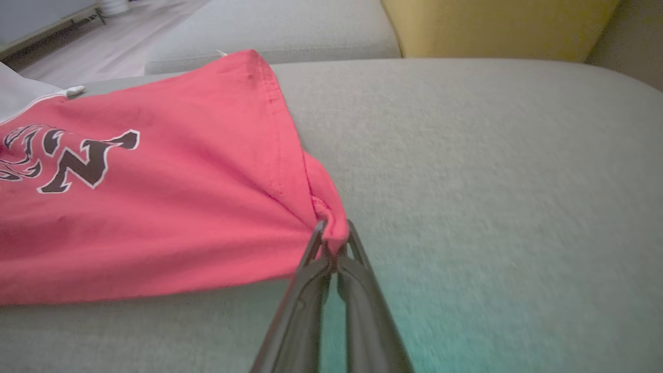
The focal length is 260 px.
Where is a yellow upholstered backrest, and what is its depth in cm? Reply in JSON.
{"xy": [519, 29], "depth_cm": 38.9}
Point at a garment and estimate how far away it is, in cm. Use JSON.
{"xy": [169, 195], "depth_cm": 14.5}
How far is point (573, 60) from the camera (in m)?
0.42
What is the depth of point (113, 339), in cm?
12.1
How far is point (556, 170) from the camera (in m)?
0.17
